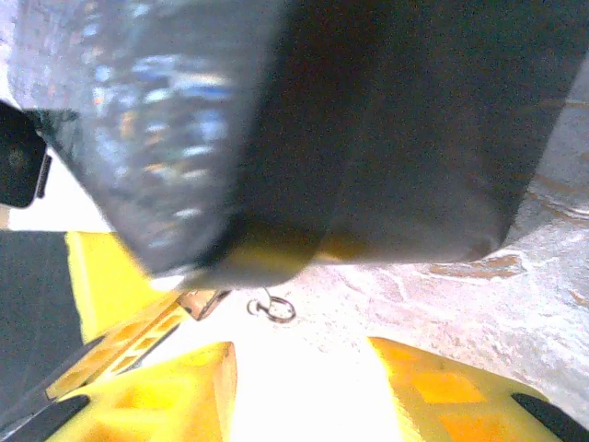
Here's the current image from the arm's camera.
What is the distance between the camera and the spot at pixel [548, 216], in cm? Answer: 8.4
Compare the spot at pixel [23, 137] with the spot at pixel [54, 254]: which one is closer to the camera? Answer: spot at pixel [54, 254]
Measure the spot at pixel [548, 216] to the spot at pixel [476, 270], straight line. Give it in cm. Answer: 2.1
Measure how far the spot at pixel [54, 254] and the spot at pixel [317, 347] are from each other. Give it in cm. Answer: 9.4
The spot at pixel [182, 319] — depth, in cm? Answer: 14.0
